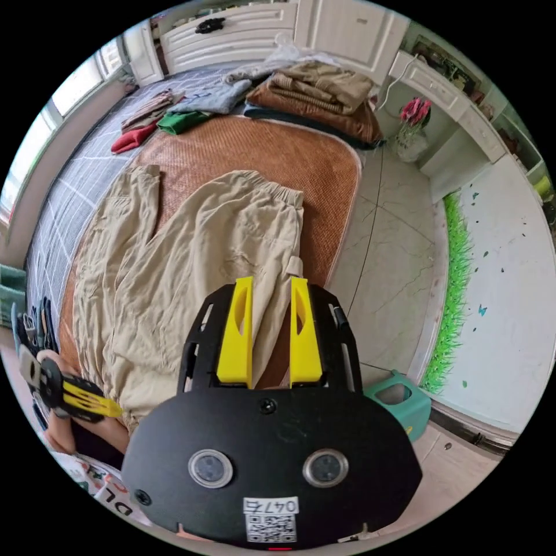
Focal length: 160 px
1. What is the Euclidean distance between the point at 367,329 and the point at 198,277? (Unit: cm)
82.7
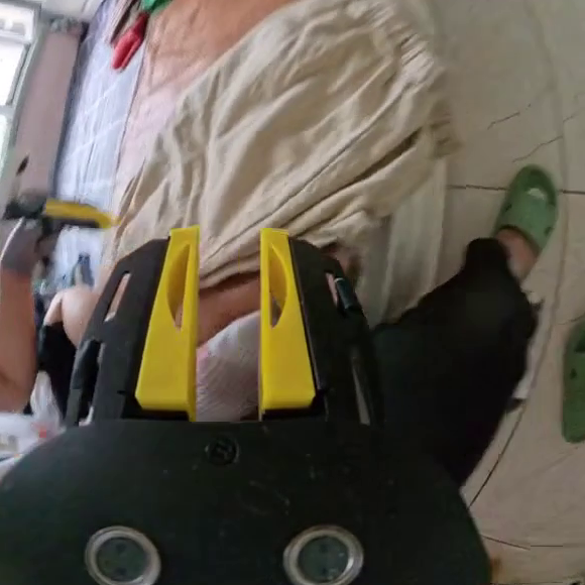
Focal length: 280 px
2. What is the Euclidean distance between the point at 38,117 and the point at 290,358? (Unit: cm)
235.8
